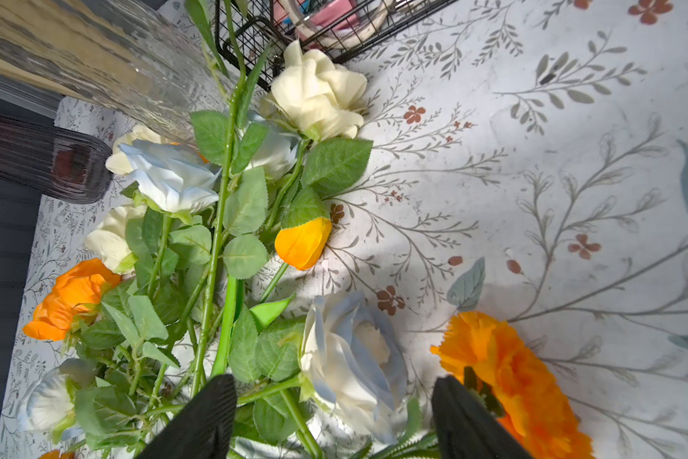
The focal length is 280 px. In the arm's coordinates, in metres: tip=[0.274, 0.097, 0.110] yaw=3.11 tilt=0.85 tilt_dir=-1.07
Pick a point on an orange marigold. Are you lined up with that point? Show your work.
Orange marigold: at (513, 376)
Going straight down, the gripper lands at: (417, 349)
Error right in the image ≈ 0.052 m
Error up in the image ≈ 0.000 m
Image right, in the arm's axes = (cos(yaw), sin(yaw)) = (cos(3.11), sin(3.11)) = (-1.000, 0.032)
Image up, in the arm's axes = (-sin(yaw), cos(yaw)) = (-0.032, -1.000)
Move = error right × image right + error up × image up = 0.052 × (-1.000, 0.032) + 0.000 × (-0.032, -1.000) = (-0.052, 0.002) m
Goal = tip + move = (0.274, 0.097) + (-0.052, 0.002) = (0.222, 0.099) m
Length of the move = √((-0.052)² + 0.002²) = 0.052 m
Lined up (within 0.02 m)? 0.052 ≥ 0.02, so no
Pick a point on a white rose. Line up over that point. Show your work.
White rose: at (350, 352)
Going straight down, the gripper lands at: (417, 349)
Error right in the image ≈ -0.022 m
Error up in the image ≈ 0.002 m
Image right, in the arm's axes = (cos(yaw), sin(yaw)) = (cos(3.11), sin(3.11)) = (-1.000, 0.032)
Image up, in the arm's axes = (-sin(yaw), cos(yaw)) = (-0.032, -1.000)
Move = error right × image right + error up × image up = -0.022 × (-1.000, 0.032) + 0.002 × (-0.032, -1.000) = (0.022, -0.003) m
Goal = tip + move = (0.274, 0.097) + (0.022, -0.003) = (0.296, 0.094) m
Length of the move = √(0.022² + (-0.003)²) = 0.022 m
Already lined up (within 0.02 m)? 0.022 ≥ 0.02, so no
